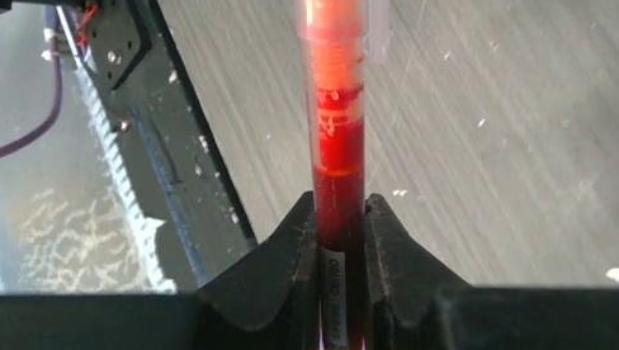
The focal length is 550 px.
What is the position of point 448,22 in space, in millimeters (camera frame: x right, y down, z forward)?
(63, -69, 240)

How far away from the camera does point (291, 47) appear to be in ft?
1.026

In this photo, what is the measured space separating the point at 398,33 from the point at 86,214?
36.9 cm

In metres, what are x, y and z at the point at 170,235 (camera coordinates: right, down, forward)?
(-0.102, 0.044, 0.420)

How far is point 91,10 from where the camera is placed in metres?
0.444

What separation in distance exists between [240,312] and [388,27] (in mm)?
215

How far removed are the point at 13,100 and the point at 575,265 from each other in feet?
1.946

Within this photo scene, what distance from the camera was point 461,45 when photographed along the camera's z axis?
23.8cm

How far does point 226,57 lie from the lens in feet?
1.164

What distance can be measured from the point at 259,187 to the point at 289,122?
5.0 centimetres

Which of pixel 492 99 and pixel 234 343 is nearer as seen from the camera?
pixel 234 343

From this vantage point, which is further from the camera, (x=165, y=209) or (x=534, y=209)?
(x=165, y=209)

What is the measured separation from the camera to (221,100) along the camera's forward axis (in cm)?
36.5

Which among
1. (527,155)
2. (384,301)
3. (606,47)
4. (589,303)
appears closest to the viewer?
(589,303)

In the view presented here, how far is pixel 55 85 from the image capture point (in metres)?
0.491

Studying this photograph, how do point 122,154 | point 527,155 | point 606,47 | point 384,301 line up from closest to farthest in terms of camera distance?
point 384,301
point 606,47
point 527,155
point 122,154

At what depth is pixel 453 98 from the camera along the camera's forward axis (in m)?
0.244

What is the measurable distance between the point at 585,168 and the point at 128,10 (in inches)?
13.35

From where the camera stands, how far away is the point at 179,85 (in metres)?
0.395

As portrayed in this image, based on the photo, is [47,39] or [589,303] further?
[47,39]

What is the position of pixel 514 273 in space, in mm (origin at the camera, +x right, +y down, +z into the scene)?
(90, 43, 236)

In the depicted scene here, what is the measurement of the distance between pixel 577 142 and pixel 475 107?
47 millimetres

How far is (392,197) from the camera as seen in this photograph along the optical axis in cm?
27.6
